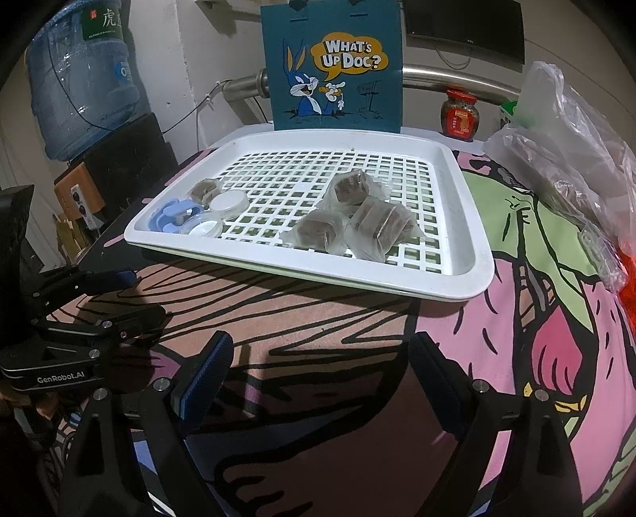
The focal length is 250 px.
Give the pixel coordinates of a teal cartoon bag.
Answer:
(334,68)

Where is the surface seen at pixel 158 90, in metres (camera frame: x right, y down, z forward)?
(-0.389, -0.425, 0.372)

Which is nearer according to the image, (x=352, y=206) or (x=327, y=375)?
(x=327, y=375)

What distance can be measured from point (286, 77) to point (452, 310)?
18.91 inches

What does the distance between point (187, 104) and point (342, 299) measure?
55.9 centimetres

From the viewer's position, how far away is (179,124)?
443 millimetres

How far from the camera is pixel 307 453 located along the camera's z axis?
95 millimetres

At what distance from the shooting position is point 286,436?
0.10 meters

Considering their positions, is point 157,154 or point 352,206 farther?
point 157,154

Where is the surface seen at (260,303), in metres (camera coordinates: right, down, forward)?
(-0.041, 0.024, 0.162)

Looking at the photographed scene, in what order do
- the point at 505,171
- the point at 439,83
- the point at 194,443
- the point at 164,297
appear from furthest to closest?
the point at 439,83
the point at 505,171
the point at 164,297
the point at 194,443

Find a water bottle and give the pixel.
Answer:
(84,76)

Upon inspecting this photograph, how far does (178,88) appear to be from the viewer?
14.56 inches

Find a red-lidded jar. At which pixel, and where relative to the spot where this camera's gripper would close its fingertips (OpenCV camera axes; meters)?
[461,115], offset (0.274, -0.330, 0.218)

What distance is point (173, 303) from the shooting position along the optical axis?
168mm

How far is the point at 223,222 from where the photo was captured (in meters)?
0.21

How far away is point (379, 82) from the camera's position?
1.099 feet

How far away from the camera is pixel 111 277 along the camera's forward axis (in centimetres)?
15.5

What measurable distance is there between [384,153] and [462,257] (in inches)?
8.02

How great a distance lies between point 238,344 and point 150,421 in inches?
3.68
